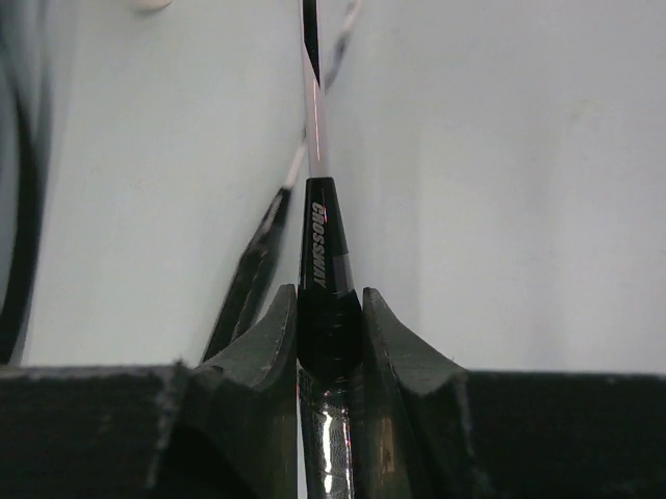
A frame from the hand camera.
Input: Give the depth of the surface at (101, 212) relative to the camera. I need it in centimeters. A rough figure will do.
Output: around 33 cm
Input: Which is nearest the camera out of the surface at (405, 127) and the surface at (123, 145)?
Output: the surface at (405, 127)
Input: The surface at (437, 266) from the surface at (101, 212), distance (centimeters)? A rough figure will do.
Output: around 27 cm
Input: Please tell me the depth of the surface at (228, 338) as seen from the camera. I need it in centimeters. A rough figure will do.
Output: around 28 cm
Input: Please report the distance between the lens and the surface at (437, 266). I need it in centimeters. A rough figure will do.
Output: around 27 cm
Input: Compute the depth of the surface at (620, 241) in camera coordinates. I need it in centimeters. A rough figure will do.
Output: around 25 cm
